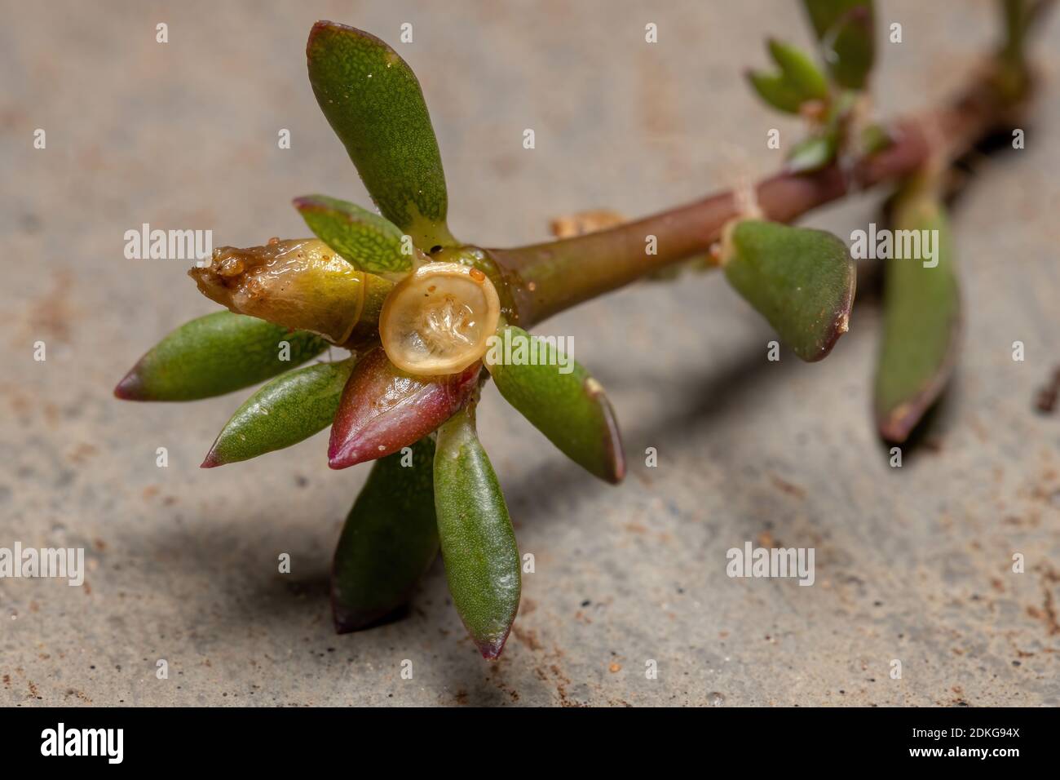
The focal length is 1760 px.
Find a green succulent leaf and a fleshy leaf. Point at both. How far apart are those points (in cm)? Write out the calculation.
Green succulent leaf: pixel (917, 318), depth ≈ 8.8 cm
Fleshy leaf: pixel (475, 535), depth ≈ 6.9 cm
Offset in the image plane ≈ 2.3 cm
Depth offset = 8.8 - 6.9 = 1.9 cm
Total distance = sqrt(offset in the image plane^2 + depth offset^2) = sqrt(2.3^2 + 1.9^2) = 3.0 cm
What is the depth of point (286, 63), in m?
0.109
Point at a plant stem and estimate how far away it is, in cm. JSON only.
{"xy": [777, 198], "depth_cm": 8.8}
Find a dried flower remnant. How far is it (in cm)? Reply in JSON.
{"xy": [296, 288], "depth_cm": 6.8}
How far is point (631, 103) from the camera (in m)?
0.108
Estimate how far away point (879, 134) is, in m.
0.092
